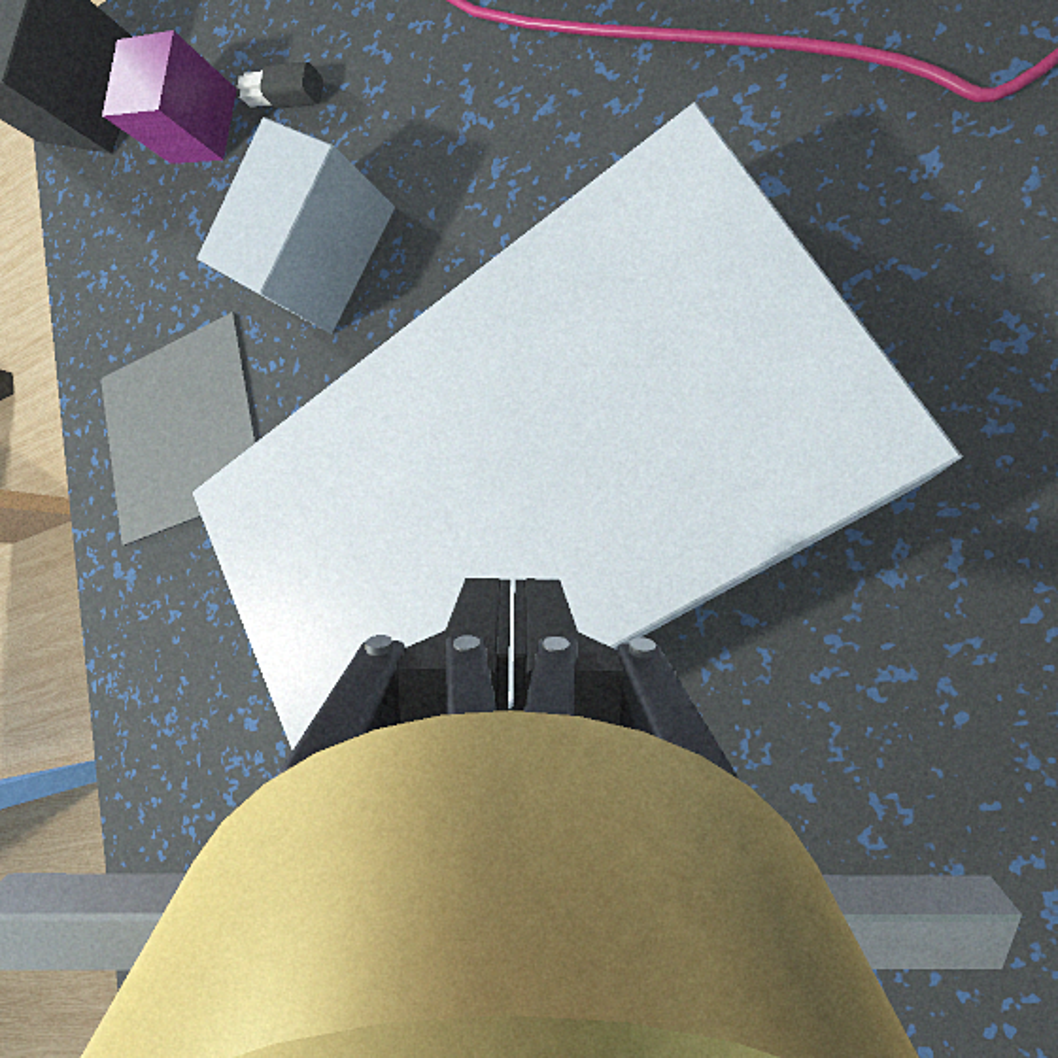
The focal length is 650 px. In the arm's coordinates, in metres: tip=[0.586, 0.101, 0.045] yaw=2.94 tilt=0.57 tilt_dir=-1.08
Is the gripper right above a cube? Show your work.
Cube: pixel (169, 99)
Going straight down, the gripper lands at: (573, 602)
Gap right in the image ≈ -0.193 m
Gap up in the image ≈ 0.219 m
Image right, in the arm's axes = (cos(yaw), sin(yaw)) = (cos(2.94), sin(2.94)) = (-0.980, 0.200)
Image up, in the arm's axes = (-sin(yaw), cos(yaw)) = (-0.200, -0.980)
Move = gap right × image right + gap up × image up = -0.193 × (-0.980, 0.200) + 0.219 × (-0.200, -0.980) = (0.145, -0.253) m
Goal = tip + move = (0.586, 0.101) + (0.145, -0.253) = (0.731, -0.152) m
Length of the move = √(0.145² + (-0.253)²) = 0.292 m
Lined up (within 0.02 m)? 0.292 ≥ 0.02, so no
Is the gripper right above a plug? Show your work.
Plug: pixel (282, 85)
Going straight down, the gripper lands at: (573, 602)
Gap right in the image ≈ -0.148 m
Gap up in the image ≈ 0.228 m
Image right, in the arm's axes = (cos(yaw), sin(yaw)) = (cos(2.94), sin(2.94)) = (-0.980, 0.200)
Image up, in the arm's axes = (-sin(yaw), cos(yaw)) = (-0.200, -0.980)
Move = gap right × image right + gap up × image up = -0.148 × (-0.980, 0.200) + 0.228 × (-0.200, -0.980) = (0.099, -0.253) m
Goal = tip + move = (0.586, 0.101) + (0.099, -0.253) = (0.685, -0.152) m
Length of the move = √(0.099² + (-0.253)²) = 0.272 m
Lined up (within 0.02 m)? 0.272 ≥ 0.02, so no
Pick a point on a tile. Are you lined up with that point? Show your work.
Tile: pixel (176, 426)
Going straight down, the gripper lands at: (573, 602)
Gap right in the image ≈ -0.212 m
Gap up in the image ≈ 0.079 m
Image right, in the arm's axes = (cos(yaw), sin(yaw)) = (cos(2.94), sin(2.94)) = (-0.980, 0.200)
Image up, in the arm's axes = (-sin(yaw), cos(yaw)) = (-0.200, -0.980)
Move = gap right × image right + gap up × image up = -0.212 × (-0.980, 0.200) + 0.079 × (-0.200, -0.980) = (0.192, -0.120) m
Goal = tip + move = (0.586, 0.101) + (0.192, -0.120) = (0.778, -0.019) m
Length of the move = √(0.192² + (-0.120)²) = 0.226 m
Lined up (within 0.02 m)? 0.226 ≥ 0.02, so no
